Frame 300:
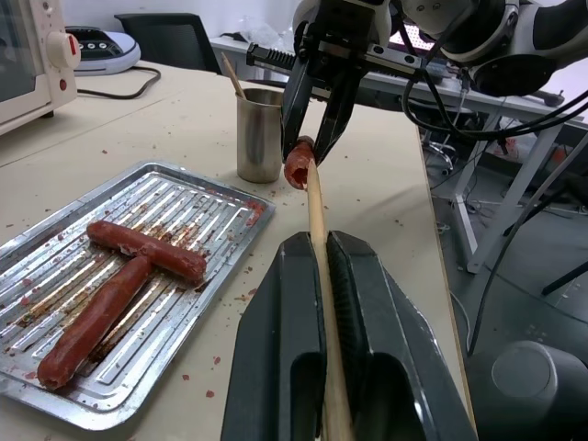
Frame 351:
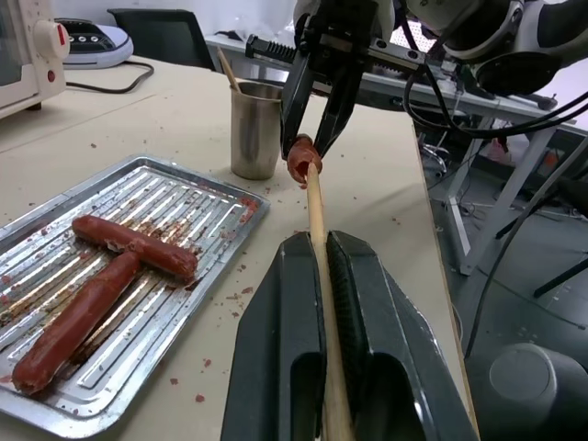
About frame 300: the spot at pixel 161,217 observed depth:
0.313 m.
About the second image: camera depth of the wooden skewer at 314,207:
0.127 m.
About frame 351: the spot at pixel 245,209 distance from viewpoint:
0.329 m.
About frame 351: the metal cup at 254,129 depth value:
0.358 m.
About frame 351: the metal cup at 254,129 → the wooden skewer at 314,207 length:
0.250 m.
